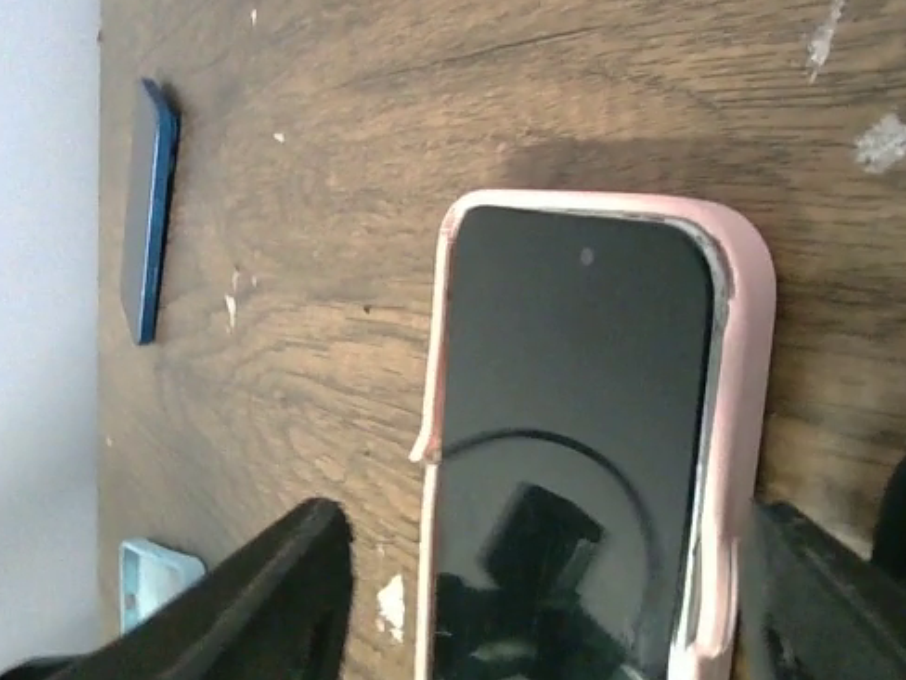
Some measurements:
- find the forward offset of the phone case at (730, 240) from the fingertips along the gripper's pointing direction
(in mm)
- 23 mm in the pointing direction.
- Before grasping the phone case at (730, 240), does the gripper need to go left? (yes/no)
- no
